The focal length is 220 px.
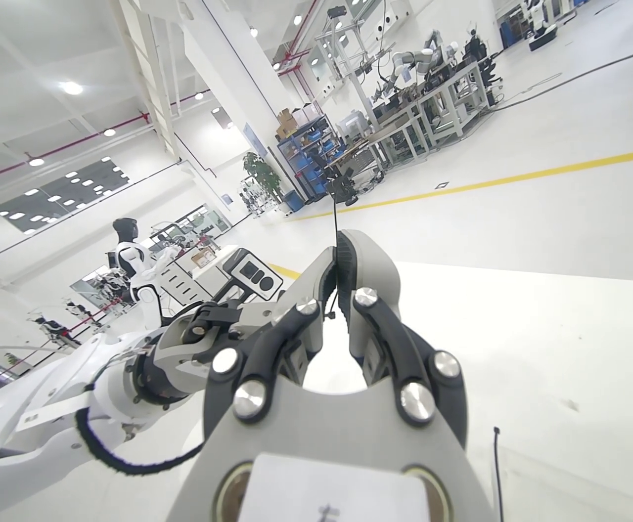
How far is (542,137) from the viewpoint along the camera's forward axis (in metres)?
2.06

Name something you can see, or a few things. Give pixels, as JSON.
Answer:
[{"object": "zip tie", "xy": [336, 217]}]

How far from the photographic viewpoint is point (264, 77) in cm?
442.6

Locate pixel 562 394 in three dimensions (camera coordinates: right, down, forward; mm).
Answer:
(233, 154, 226)

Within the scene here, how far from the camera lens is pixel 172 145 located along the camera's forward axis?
578.1 centimetres

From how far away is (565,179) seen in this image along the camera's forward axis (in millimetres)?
1470

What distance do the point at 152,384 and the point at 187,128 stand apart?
24.847ft

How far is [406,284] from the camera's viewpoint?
1.585 feet

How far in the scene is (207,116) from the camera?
599.4 cm

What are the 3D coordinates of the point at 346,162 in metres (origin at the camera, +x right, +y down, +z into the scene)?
(0.213, -1.544, 4.144)

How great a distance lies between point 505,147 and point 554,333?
2.77 metres

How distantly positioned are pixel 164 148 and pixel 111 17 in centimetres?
278.6

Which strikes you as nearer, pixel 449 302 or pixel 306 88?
pixel 449 302

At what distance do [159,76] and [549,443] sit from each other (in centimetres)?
664.2

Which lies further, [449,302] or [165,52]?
[165,52]

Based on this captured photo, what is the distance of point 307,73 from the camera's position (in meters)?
6.01

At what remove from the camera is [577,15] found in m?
4.22
